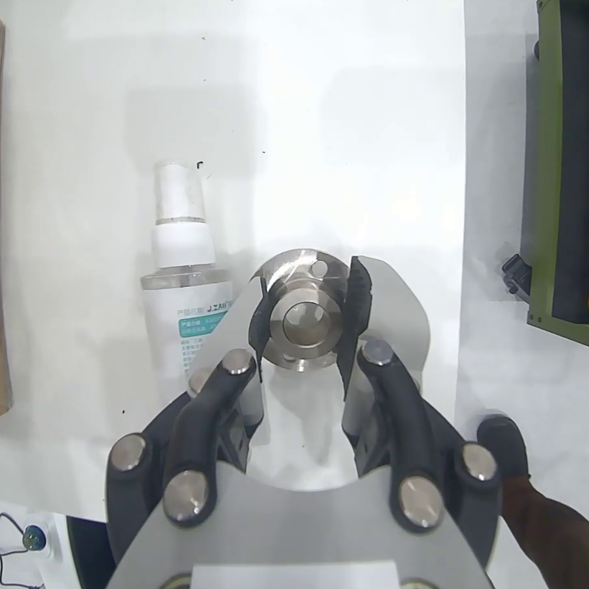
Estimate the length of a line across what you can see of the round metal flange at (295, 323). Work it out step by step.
True span ≈ 5.2 cm
Opposite edges: (291, 369), (304, 248)
Span in the image = √((304 - 291)² + (369 - 248)²) = 122 px
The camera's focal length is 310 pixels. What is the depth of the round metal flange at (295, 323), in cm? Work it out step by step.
Depth = focal length · true span / span in the image = 310 · 5.2 / 122 = 13.2 cm
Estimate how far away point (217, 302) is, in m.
0.136
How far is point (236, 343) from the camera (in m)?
0.096
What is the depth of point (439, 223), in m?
0.144
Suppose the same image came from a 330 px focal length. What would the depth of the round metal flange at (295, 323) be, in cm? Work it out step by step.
Depth = focal length · true span / span in the image = 330 · 5.2 / 122 = 14.1 cm
